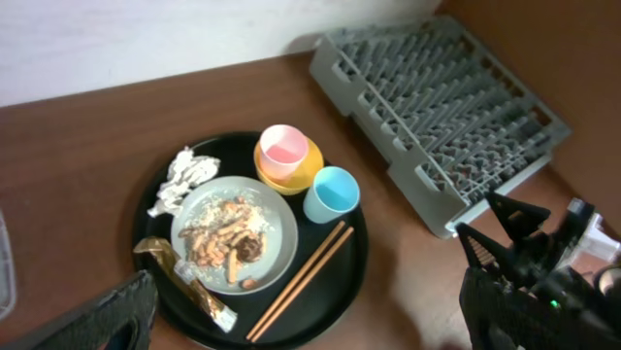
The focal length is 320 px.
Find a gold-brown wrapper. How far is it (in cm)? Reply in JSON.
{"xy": [178, 268], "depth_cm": 41.1}
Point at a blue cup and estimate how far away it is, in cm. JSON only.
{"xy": [333, 194], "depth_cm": 53.3}
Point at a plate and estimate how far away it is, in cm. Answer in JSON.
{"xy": [227, 188], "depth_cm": 51.8}
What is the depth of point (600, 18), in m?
0.689
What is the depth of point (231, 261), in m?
0.458
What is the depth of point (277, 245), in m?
0.504
